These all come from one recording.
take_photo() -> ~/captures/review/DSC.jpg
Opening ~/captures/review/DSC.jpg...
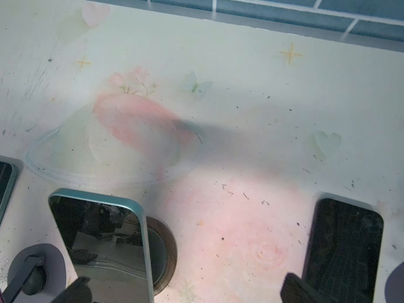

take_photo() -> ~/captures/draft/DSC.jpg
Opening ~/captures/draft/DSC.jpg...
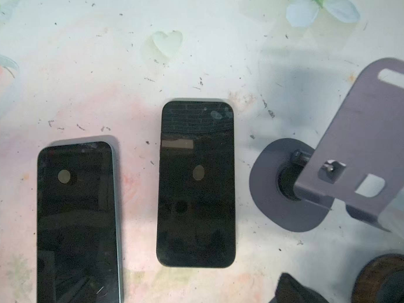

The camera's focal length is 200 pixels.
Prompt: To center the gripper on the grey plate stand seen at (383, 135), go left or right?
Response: Right.

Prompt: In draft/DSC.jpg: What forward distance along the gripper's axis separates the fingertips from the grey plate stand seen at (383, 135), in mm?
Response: 49mm.

